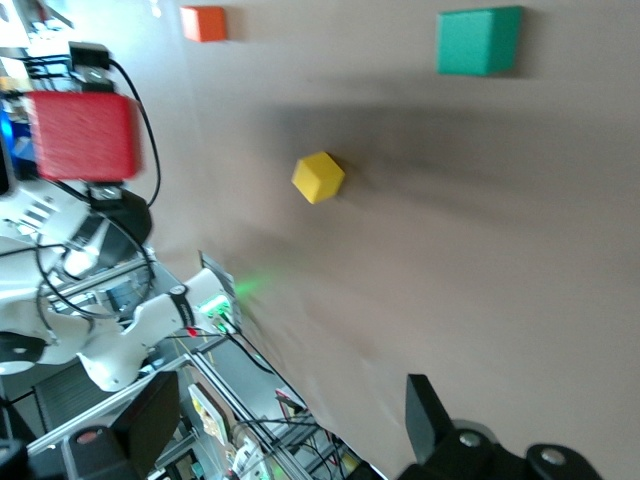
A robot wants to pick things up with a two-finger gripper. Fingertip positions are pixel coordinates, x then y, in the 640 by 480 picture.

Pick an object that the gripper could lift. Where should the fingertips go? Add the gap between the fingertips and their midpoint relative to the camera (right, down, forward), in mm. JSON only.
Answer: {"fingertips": [[312, 146], [329, 204]], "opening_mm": 88, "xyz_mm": [-2, -95, 567]}

